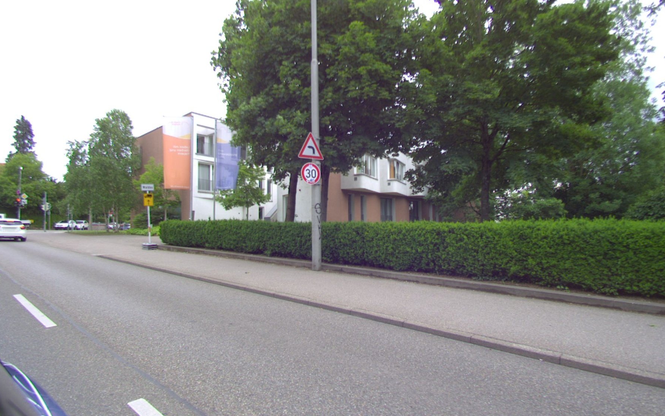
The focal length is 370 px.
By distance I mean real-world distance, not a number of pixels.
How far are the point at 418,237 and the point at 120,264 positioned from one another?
1020 centimetres

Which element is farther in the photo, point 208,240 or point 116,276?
point 208,240

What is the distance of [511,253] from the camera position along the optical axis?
7592 millimetres

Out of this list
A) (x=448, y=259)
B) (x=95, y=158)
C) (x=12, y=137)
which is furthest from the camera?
(x=12, y=137)

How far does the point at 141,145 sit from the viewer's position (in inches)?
1530

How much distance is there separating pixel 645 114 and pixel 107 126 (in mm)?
44015

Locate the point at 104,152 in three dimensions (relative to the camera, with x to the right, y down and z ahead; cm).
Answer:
(-2041, -487, 3323)

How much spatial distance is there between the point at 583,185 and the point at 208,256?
27.0 metres

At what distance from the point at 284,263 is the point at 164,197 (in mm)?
26947

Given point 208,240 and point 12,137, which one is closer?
point 208,240

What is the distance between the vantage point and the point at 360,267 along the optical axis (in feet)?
34.0

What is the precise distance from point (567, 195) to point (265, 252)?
31.1 m

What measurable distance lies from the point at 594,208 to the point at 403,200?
46.4ft

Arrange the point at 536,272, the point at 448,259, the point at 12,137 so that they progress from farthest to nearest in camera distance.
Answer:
the point at 12,137, the point at 448,259, the point at 536,272

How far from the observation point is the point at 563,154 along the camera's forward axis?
15592 millimetres

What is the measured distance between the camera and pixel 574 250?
6835mm

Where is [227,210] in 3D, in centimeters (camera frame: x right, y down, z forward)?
(-827, 17, 2916)

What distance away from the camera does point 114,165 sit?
3324cm

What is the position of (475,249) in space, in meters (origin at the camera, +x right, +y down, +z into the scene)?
(3.15, 0.89, 8.18)

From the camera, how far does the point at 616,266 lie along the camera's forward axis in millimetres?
6473

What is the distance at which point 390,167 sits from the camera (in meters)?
30.2

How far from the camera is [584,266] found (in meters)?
6.75

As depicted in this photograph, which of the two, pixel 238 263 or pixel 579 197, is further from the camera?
pixel 579 197
